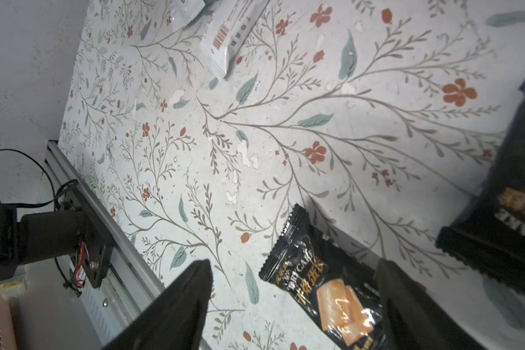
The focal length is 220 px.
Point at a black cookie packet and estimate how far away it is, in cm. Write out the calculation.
Position in the image: (329, 282)
Opposite edges: (308, 314), (356, 260)
Size in the image = √((356 − 308)² + (314 − 260)²) = 72 px
Actual size ≈ 4.3 cm
Depth = focal length × actual size / size in the image = 220 × 4.3 / 72 = 13.1 cm
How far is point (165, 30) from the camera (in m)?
0.289
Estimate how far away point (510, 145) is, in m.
0.098
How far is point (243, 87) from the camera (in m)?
0.205
